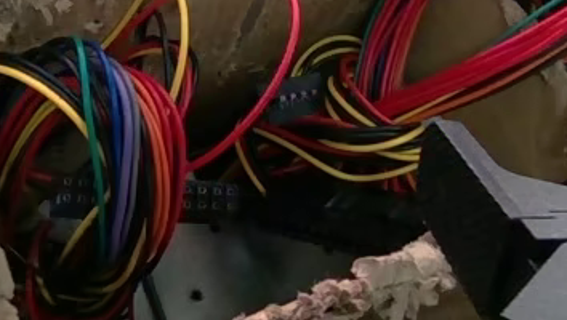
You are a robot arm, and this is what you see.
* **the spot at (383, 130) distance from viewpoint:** 0.204 meters.
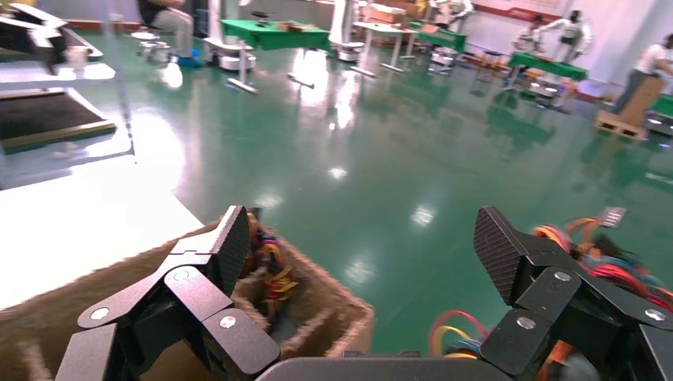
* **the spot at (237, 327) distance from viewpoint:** 0.078 meters.
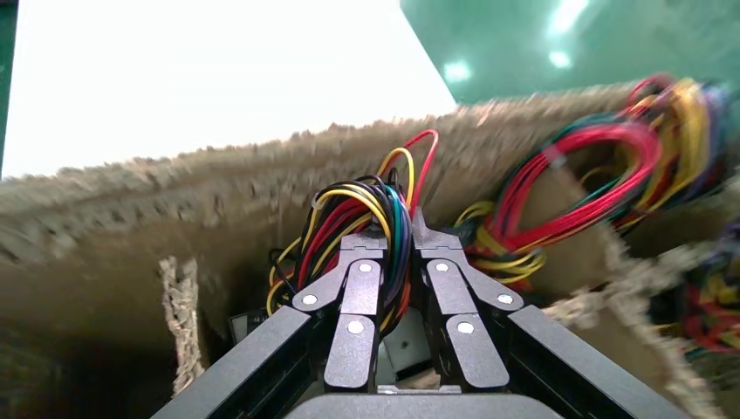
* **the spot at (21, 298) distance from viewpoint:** 0.158 meters.
